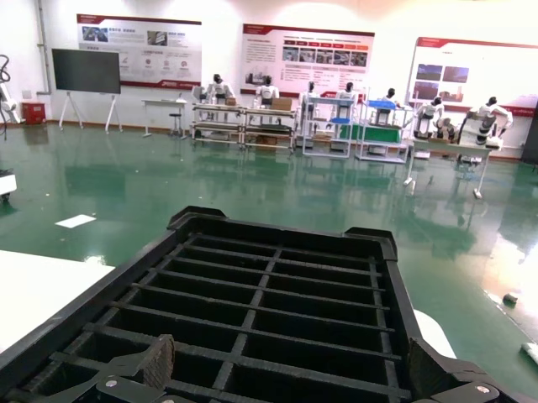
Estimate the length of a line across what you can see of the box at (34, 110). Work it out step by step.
Real span: about 40.8 cm
Edge pixels: (34, 102), (34, 123)
Span in the image = 123 - 102 = 21 px
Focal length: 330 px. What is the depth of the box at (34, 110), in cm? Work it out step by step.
Distance = focal length * real span / span in the image = 330 * 40.8 / 21 = 641.1 cm
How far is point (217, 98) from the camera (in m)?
6.25
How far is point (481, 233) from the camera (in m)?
3.09
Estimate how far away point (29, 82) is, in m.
6.31
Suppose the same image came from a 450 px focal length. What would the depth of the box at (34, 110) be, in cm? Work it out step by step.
Distance = focal length * real span / span in the image = 450 * 40.8 / 21 = 874.3 cm
